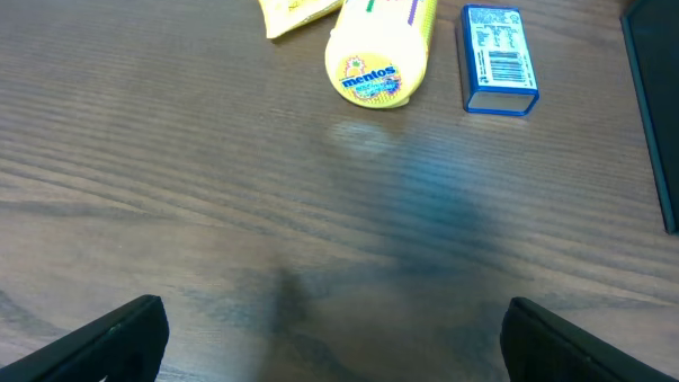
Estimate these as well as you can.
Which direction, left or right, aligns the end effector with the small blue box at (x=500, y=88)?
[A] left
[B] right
B
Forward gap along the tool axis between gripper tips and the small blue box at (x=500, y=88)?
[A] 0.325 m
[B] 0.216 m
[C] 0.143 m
C
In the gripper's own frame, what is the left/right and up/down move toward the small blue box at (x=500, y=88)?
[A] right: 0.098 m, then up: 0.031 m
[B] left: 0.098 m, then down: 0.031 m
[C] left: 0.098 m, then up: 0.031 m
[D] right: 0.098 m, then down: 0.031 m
A
